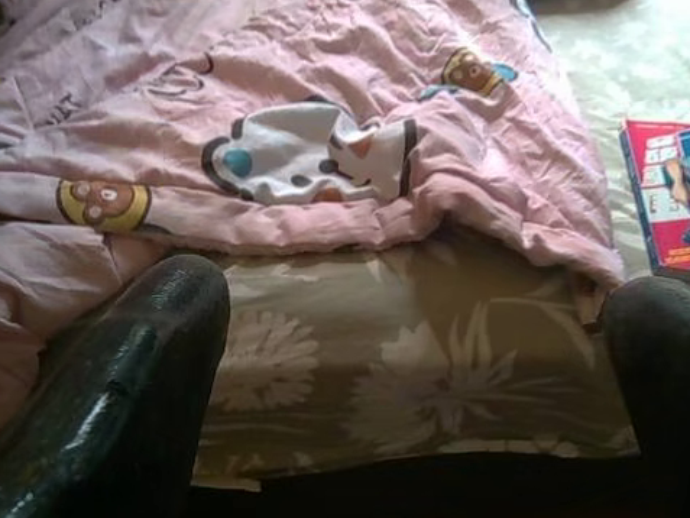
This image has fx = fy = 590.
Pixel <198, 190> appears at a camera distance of 49.5 cm.
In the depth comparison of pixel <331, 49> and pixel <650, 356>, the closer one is pixel <650, 356>.
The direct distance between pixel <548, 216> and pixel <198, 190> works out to 29.0 cm.
